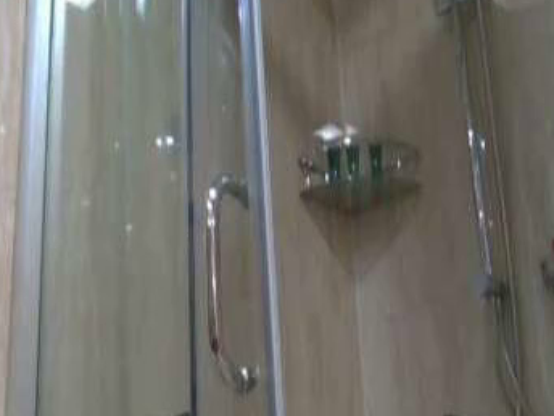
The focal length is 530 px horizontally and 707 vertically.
- Please tell me the depth of point column 384, row 355 as seen from the camera.
- Depth: 46.4 inches.
- Is point column 408, row 73 less than 21 inches away from where the picture was taken?
- nope
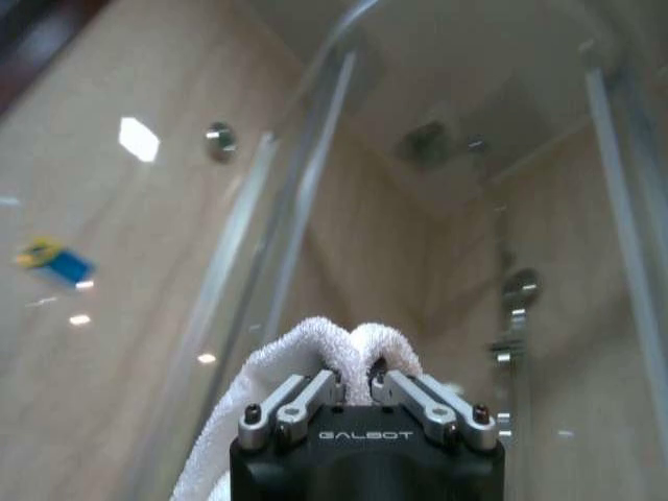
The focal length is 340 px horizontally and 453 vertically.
- Please tell me the depth of point column 57, row 423 as seen from the camera.
- Depth: 26.1 inches.
- Is point column 464, row 208 less than 120 inches away from where the picture was taken?
- yep
